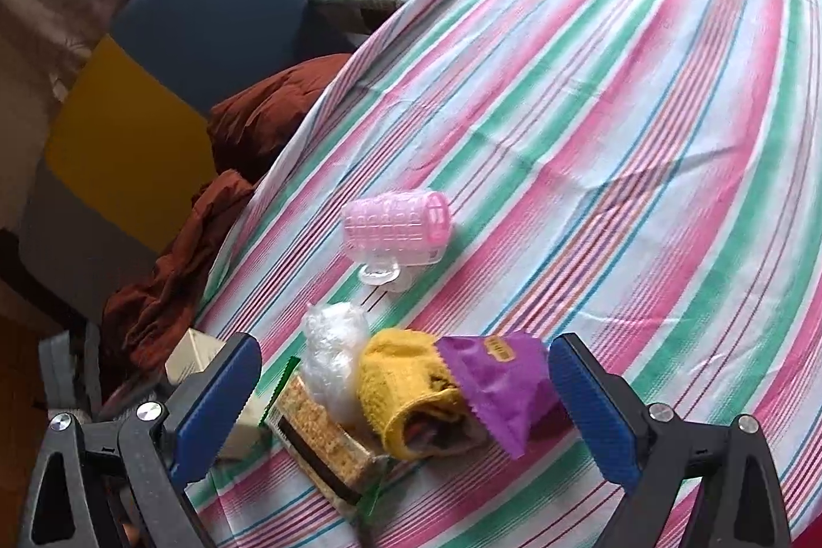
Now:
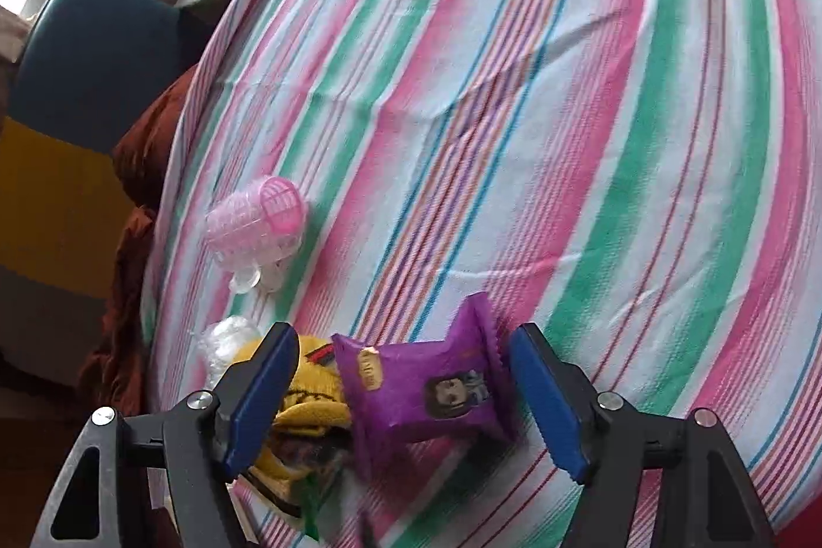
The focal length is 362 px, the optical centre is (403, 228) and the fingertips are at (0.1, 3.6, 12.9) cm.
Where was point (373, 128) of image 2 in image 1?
[532, 180]
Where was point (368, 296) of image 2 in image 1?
[499, 316]
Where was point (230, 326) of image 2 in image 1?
[347, 311]
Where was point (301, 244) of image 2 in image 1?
[441, 257]
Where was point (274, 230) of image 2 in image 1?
[429, 237]
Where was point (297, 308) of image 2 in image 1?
[418, 311]
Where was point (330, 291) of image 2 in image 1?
[460, 304]
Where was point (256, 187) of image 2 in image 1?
[421, 195]
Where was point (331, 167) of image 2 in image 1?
[484, 201]
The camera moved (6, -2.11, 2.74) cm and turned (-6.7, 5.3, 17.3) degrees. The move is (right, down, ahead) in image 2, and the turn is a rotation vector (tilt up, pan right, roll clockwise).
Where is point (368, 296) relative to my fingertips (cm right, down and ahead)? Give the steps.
Match in image 1: (499, 316)
Lens distortion: small
Corrected for the turn = (499, 316) rotated by (6.7, -5.3, -17.3) degrees = (478, 245)
Disparity in x = 478 - 368 = 110 px
Pixels from centre = 478 - 403 = 75 px
Depth = (focal length * move right - pixels from centre * move ahead) / disparity = (362 * 6 - 75 * 2.74) / 110 = (2172 - 205.5) / 110 = 1966.5 / 110 = 17.9 cm
Right of the camera = (x - centre x) * depth / focal length = (368 - 403) * 17.9 / 362 = -1.7 cm
Down from the camera = (y - centre y) * depth / focal length = (296 - 228) * 17.9 / 362 = 3.4 cm
From the fingertips = (right, down, depth) - fingertips = (-1.7, 3.4, 17.9) - (0.1, 3.6, 12.9) = (-1.8, -0.2, 5.0) cm
Is that point where the fingertips would close? no
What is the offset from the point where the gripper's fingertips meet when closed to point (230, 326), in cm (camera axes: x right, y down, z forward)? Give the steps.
Match in image 1: (347, 311)
Lens distortion: too large to triangulate
Depth: about 18.5 cm
Right of the camera: about -9.9 cm
Down from the camera: about 5.6 cm
From the fingertips = (right, down, depth) - fingertips = (-9.9, 5.6, 18.5) - (0.1, 3.6, 12.9) = (-10.0, 2.0, 5.6) cm
Is that point where the fingertips would close? no
